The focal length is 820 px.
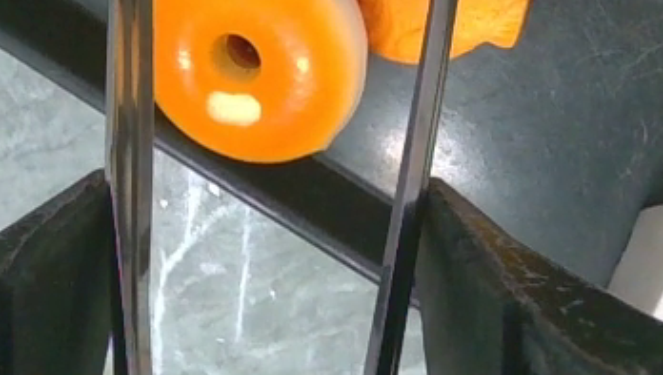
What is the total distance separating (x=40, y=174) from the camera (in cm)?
28.7

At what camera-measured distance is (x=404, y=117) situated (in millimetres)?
260

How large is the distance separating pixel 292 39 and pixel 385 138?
0.202 feet

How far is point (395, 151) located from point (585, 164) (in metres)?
0.06

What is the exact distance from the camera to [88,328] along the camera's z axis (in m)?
0.12

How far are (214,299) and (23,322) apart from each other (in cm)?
20.7

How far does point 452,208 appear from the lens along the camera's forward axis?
4.91 inches

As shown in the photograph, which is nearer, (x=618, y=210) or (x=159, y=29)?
(x=159, y=29)

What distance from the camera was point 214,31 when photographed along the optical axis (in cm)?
21.9

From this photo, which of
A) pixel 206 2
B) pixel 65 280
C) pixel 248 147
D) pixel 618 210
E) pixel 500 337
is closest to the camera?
pixel 500 337

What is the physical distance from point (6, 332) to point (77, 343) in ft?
0.10

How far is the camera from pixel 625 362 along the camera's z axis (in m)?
0.07

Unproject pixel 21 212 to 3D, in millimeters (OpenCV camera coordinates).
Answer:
(-112, 8, 295)

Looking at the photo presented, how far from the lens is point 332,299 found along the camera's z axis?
0.29 m

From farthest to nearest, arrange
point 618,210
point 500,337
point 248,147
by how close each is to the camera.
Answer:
point 618,210 → point 248,147 → point 500,337

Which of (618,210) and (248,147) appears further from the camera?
(618,210)

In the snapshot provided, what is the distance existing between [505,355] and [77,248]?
62 millimetres

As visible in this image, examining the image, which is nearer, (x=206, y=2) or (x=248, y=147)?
(x=206, y=2)

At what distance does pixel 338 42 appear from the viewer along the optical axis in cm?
21.3

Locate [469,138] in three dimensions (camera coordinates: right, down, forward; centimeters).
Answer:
(4.3, -1.6, 26.0)

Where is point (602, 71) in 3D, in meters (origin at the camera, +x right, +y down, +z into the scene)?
(0.081, -0.035, 0.246)

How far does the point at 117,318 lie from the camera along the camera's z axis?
145mm

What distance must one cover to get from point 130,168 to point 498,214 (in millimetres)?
157
